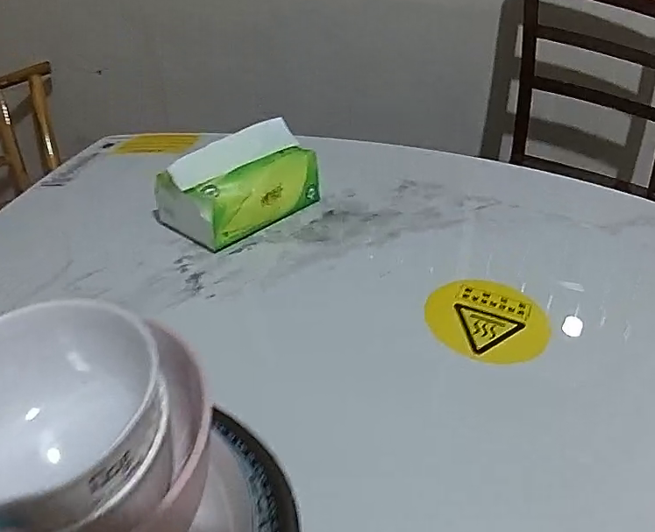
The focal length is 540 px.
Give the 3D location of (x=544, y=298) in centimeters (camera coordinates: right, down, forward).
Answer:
(17.8, 1.8, 41.9)

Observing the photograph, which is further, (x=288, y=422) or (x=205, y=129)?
(x=205, y=129)

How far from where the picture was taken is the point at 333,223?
0.516m

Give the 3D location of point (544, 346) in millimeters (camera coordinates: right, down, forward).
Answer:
(160, 51, 370)

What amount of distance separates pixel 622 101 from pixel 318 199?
0.767 metres

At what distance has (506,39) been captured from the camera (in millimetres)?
1054

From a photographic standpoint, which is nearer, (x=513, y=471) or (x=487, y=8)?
(x=513, y=471)

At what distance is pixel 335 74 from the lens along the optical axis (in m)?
1.194

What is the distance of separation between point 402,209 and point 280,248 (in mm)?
138

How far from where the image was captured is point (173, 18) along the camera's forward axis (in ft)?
3.925

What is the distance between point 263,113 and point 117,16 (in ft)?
1.534

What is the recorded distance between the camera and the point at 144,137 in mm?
785

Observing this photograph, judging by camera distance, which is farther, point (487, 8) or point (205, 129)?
point (205, 129)

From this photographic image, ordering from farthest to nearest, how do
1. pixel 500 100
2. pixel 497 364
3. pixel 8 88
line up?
pixel 8 88 → pixel 500 100 → pixel 497 364

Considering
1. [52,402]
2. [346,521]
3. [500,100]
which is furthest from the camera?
[500,100]

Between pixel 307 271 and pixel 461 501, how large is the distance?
0.238 metres

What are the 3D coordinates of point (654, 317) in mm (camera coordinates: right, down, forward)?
(282, 25, 403)

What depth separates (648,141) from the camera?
106.7 cm

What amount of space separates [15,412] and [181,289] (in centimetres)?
22.8

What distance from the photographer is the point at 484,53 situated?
3.565 feet

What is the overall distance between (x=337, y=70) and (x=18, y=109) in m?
0.923

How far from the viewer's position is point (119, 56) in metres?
1.276

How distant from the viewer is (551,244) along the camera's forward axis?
492mm
